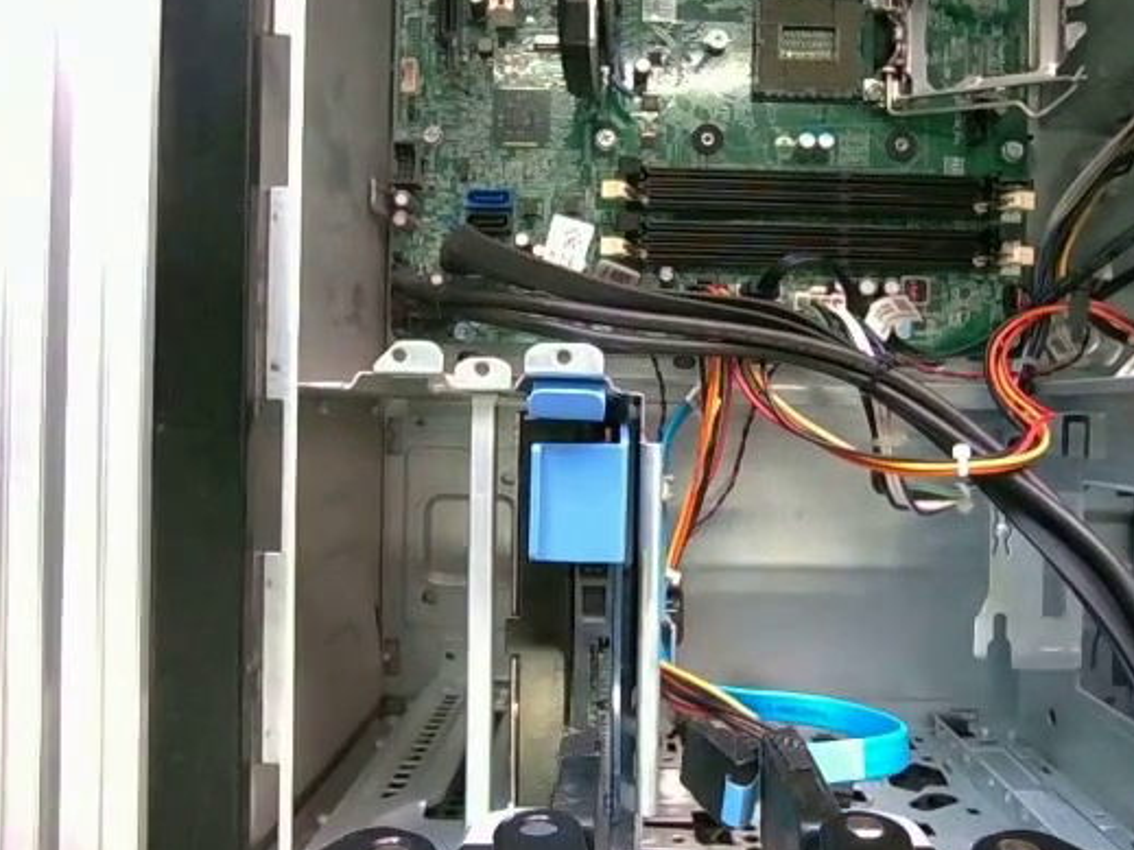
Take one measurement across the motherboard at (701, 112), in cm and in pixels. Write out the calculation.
True span ≈ 24.4 cm
Opposite edges: (393, 107), (1029, 118)
Span in pixels = sqrt((1029 - 393)^2 + (118 - 107)^2) = 636 px
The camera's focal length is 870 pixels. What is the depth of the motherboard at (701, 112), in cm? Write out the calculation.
Depth = focal length * true span / span in pixels = 870 * 24.4 / 636 = 33.4 cm
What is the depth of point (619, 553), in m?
0.190
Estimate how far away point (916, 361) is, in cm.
33.1
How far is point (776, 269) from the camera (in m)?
0.303
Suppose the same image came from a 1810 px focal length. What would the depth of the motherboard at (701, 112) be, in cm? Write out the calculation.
Depth = focal length * true span / span in pixels = 1810 * 24.4 / 636 = 69.4 cm
